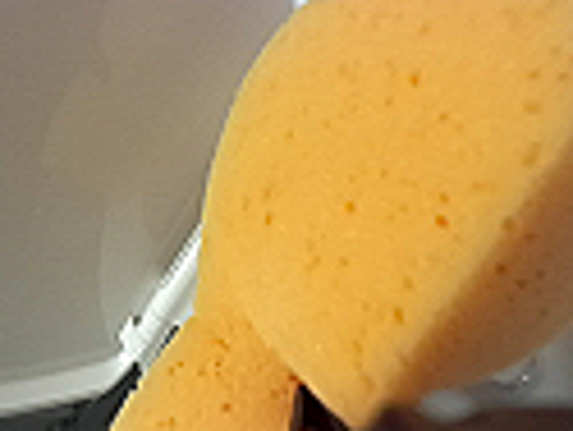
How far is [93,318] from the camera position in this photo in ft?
0.868

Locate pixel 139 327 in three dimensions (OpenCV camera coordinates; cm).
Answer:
(-10.1, 7.8, 27.1)

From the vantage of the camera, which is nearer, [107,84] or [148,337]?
[107,84]

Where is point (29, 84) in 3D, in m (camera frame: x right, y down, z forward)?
(-0.122, -0.062, 0.184)

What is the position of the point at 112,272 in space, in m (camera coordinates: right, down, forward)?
(-0.113, 0.037, 0.254)

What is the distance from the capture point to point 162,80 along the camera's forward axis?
0.700ft

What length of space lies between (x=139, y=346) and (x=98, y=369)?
0.039 meters

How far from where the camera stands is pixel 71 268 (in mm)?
240

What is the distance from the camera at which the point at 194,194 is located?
0.258 metres

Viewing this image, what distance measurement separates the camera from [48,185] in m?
0.210

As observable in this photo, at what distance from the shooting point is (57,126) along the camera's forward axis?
7.80 inches

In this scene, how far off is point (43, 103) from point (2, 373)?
0.590ft

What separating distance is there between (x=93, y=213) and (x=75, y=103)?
0.212ft

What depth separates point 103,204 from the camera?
0.230m

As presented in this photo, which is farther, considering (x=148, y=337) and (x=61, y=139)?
(x=148, y=337)

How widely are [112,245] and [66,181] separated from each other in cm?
5.1

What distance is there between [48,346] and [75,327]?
2.1cm

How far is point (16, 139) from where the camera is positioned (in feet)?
0.627

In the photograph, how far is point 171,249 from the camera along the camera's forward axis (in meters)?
0.268

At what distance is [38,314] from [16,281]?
0.094 feet

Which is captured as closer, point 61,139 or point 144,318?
point 61,139
